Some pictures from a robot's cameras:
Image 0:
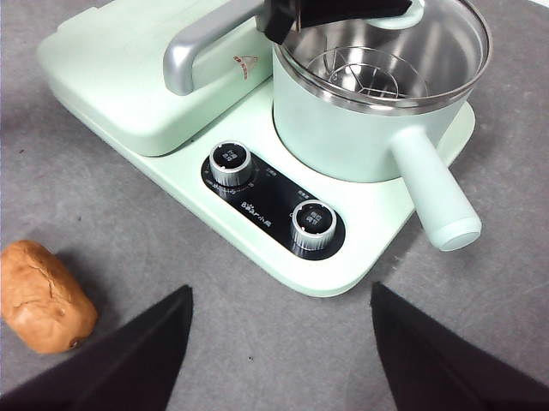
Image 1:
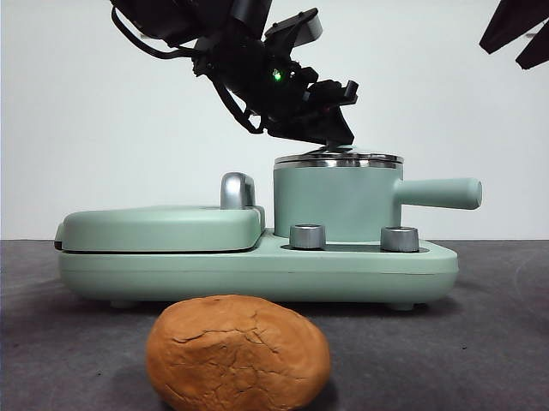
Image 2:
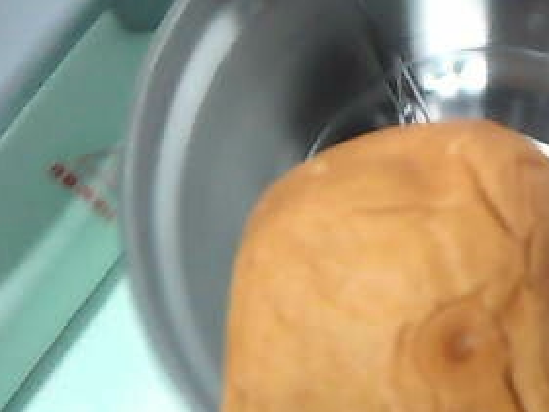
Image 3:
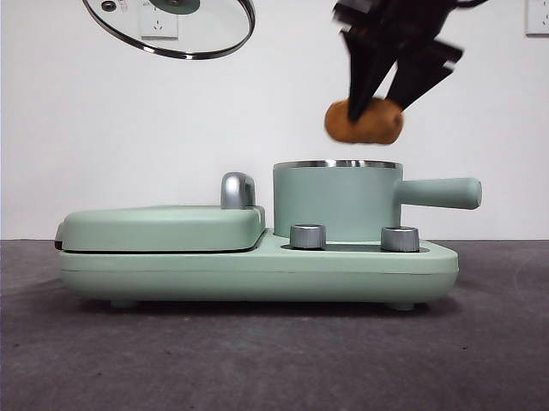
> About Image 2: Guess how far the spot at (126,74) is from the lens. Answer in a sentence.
From the lens, the spot at (126,74) is about 25.3 cm away.
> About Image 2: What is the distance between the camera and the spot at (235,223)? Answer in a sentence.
The image puts the spot at (235,223) at a depth of 20.3 cm.
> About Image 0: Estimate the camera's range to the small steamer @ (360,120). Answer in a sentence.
The range from the camera to the small steamer @ (360,120) is 26.3 cm.
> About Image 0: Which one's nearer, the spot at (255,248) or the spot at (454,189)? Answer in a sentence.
Of the spot at (255,248) and the spot at (454,189), the lower depth value goes to the spot at (454,189).
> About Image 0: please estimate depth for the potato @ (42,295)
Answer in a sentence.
The range from the camera to the potato @ (42,295) is 27.6 cm.
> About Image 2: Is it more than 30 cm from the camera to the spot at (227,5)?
No.
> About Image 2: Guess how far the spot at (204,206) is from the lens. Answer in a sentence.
The camera is separated from the spot at (204,206) by 19.6 cm.
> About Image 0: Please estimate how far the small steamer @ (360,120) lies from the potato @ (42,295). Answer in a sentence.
The distance separating the small steamer @ (360,120) and the potato @ (42,295) is roughly 25.5 cm.
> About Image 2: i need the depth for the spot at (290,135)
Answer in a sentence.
The spot at (290,135) appears at a camera distance of 22.2 cm.
